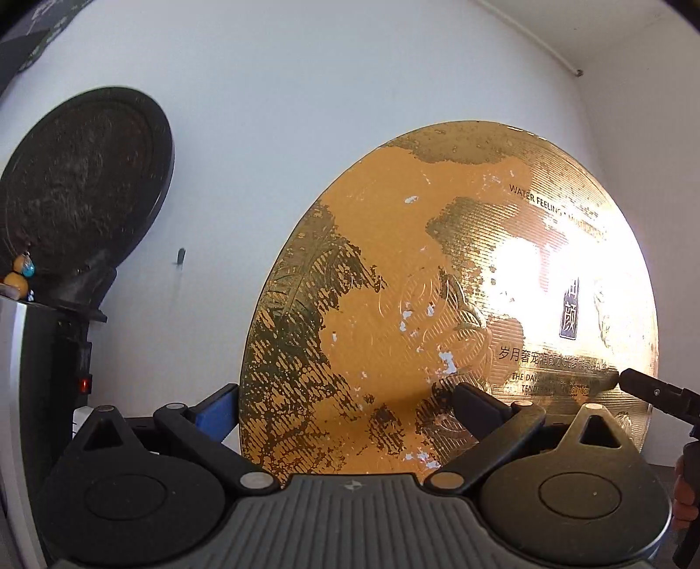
Query: Can you tell how far point <291, 379> is from the camera? Roughly is fine. Don't use digits.
Result: Five inches
Query: Depth to point <324, 344>, please. Roughly is fine. Don't use digits.
Result: Five inches
Query: please estimate depth for point <195, 119>
Roughly is fine. Don't use digits.
Result: Twenty inches
Query: What's the straight distance from point <157, 369> over to point <342, 294>? Roughly is fine. Don't use digits.
Result: Eighteen inches
